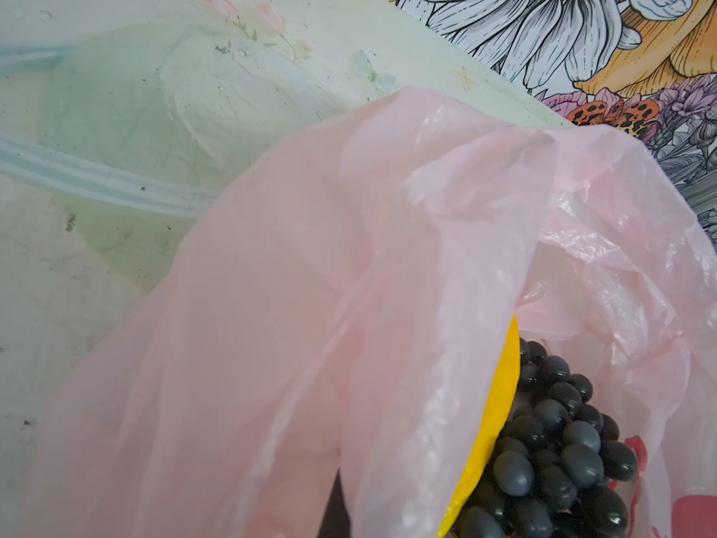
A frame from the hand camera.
Can you tell if the surface at <481, 76> is closer to the camera than the surface at <652, 467>?
a: No b: Yes
a
How far into the scene is the surface at <54, 6>, counting from the camera?
a: 37 mm b: 112 mm c: 196 mm d: 65 mm
c
Need depth of the surface at <383, 479> from the camera.
a: 44 mm b: 74 mm
b
What depth would a depth sensor at the camera report for the surface at <699, 278>?
a: 139 mm b: 219 mm c: 88 mm d: 346 mm
b
